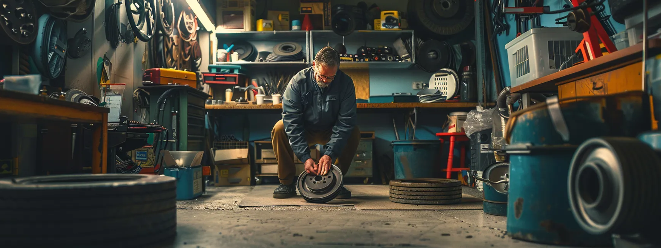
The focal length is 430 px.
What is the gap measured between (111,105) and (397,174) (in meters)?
2.99

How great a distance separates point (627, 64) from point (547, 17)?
91.5 inches

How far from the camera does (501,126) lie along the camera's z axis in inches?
167

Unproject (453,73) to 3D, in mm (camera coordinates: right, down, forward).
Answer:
(1549, -641, 5478)

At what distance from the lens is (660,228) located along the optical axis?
1.24 meters

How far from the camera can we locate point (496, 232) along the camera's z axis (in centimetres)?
186

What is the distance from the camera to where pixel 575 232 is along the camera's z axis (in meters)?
1.52

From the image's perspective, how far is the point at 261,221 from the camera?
2.18 m

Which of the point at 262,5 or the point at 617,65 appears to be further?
the point at 262,5

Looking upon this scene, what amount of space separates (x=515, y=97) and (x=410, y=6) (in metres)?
2.81

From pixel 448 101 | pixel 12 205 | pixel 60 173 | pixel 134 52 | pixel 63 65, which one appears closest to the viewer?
pixel 12 205

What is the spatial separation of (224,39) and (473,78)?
330 cm

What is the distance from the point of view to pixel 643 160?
1.20 m

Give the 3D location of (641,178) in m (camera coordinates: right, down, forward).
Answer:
(0.84, 0.15, 1.18)

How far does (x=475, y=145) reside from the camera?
451 centimetres

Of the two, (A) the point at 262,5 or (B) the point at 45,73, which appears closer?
(B) the point at 45,73

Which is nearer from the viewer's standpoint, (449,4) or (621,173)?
(621,173)

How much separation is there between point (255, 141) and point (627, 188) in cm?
440

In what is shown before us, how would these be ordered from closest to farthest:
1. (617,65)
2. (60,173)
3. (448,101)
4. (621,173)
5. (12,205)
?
(621,173) → (12,205) → (617,65) → (60,173) → (448,101)

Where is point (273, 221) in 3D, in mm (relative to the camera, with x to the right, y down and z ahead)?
(-284, 487, 2167)

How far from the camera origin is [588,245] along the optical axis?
1529 mm

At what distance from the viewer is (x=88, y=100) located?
9.89ft

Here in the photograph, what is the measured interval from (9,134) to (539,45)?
3287 mm
